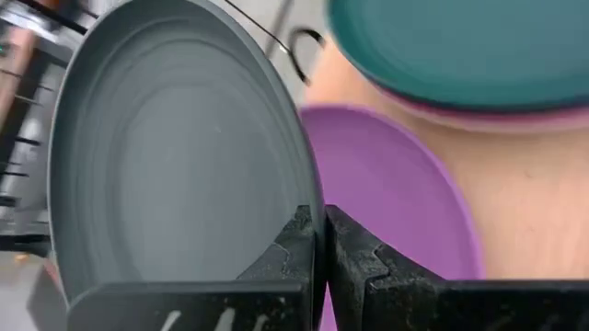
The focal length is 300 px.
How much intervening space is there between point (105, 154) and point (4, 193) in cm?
212.9

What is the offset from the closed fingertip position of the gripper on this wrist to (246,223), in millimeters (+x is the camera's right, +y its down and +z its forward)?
(-32, 5, 20)

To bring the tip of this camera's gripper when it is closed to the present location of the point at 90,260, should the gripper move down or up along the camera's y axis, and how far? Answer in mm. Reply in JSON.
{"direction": "down", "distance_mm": 37}

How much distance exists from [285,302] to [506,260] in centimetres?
14.9

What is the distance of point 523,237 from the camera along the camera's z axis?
139 mm

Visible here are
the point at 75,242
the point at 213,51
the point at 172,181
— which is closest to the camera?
the point at 213,51

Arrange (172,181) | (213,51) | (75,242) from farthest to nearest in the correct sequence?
(75,242) → (172,181) → (213,51)

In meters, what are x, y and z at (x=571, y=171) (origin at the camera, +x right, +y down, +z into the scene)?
(0.125, 0.001, 0.135)

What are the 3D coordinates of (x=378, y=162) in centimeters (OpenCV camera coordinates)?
(5.4, -0.4, 19.6)

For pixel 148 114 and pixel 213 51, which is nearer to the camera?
pixel 213 51

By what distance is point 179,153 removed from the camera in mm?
148

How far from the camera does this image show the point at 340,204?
208mm

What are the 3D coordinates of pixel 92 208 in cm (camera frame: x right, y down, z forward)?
(-12.6, 2.5, 18.2)

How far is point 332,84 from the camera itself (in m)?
0.231

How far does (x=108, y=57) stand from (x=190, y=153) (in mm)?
74

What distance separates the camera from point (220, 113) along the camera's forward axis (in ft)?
0.434

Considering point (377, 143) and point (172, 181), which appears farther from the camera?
point (377, 143)

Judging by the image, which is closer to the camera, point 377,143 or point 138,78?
point 138,78

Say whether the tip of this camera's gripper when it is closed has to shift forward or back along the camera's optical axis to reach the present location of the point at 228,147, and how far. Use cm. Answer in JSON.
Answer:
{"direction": "forward", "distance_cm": 2.2}

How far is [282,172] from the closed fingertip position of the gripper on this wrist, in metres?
0.025

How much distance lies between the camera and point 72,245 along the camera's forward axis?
181 millimetres

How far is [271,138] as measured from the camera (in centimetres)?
11.8

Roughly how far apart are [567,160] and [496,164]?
0.028 meters

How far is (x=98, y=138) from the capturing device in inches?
7.01

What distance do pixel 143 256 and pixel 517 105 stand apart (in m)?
0.201

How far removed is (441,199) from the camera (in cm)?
16.8

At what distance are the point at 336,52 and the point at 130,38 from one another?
147mm
